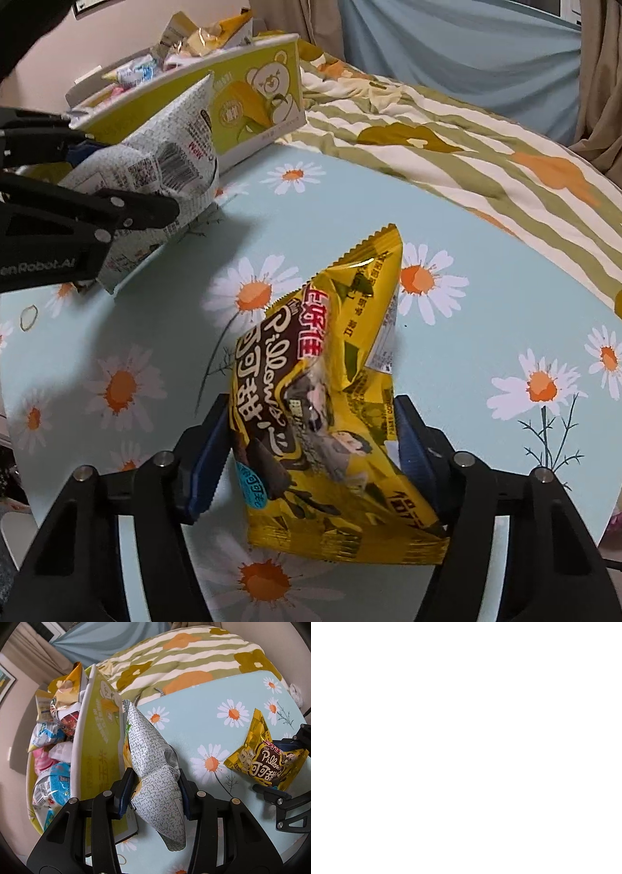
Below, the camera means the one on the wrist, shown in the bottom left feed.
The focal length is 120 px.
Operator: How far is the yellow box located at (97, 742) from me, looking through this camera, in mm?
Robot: 136mm
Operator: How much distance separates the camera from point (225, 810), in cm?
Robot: 6.1cm
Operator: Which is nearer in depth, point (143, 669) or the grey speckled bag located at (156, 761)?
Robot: the grey speckled bag located at (156, 761)
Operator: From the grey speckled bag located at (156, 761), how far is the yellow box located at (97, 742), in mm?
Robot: 87mm
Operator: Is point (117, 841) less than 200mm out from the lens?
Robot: yes
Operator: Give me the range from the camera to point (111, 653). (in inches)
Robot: 41.9in
